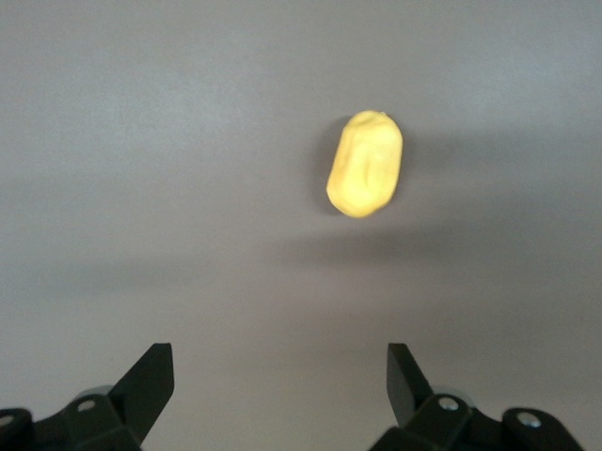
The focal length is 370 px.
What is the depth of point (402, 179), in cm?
34.3
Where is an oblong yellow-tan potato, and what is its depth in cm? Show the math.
Position in the image: (365, 163)
Edges: (352, 217), (382, 112)
Apparent size = √((382 − 352)² + (217 − 112)²) = 109 px
Physical size ≈ 9.2 cm
Distance = focal length × physical size ÷ apparent size = 370 × 9.2 ÷ 109 = 31.2 cm
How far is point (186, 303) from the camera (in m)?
0.38
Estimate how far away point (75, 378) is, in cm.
39.9
